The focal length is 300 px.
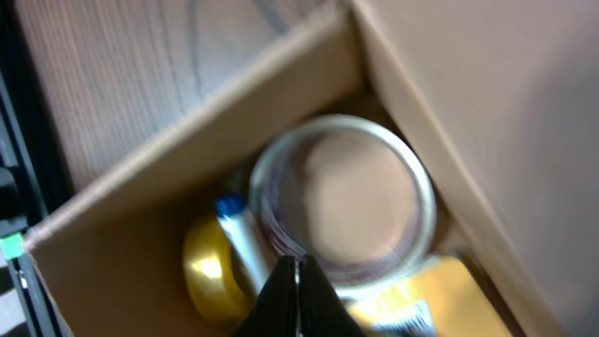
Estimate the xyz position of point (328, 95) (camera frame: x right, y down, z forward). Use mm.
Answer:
(14, -31, 132)

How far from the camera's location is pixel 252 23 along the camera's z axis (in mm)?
177

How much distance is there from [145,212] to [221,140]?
0.069 m

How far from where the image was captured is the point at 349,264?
0.173 meters

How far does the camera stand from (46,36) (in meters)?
0.222

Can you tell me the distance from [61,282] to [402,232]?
5.99 inches

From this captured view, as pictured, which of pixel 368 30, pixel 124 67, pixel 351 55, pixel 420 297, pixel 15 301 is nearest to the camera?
pixel 368 30

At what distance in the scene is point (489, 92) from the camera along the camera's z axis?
0.446ft

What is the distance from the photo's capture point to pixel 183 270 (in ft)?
0.509

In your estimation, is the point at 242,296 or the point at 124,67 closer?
the point at 242,296

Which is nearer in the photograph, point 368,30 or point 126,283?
point 368,30

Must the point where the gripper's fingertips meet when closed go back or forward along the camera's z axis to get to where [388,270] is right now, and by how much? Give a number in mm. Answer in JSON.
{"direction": "forward", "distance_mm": 60}

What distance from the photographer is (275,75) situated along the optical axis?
81mm

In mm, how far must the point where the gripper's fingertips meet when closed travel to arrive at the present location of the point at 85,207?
71

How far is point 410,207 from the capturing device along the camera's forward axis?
16.2cm

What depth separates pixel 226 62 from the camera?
18.4cm

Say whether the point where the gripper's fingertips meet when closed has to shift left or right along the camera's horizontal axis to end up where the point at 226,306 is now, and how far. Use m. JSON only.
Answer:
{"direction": "left", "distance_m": 0.035}

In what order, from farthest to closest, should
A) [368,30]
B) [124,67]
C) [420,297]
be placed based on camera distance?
[124,67] > [420,297] > [368,30]

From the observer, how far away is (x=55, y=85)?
22.5 centimetres

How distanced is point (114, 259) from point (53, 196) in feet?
0.456

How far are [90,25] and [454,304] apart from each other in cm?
28.3

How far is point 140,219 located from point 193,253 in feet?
0.098

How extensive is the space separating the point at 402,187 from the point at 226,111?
0.365ft

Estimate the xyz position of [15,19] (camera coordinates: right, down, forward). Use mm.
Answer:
(-213, -112, 228)

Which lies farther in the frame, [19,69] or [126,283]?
[19,69]

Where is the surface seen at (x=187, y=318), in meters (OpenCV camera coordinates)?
(-0.053, 0.074, 0.148)

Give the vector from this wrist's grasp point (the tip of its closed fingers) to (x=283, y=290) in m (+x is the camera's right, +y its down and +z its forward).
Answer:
(-0.003, -0.007, -0.026)
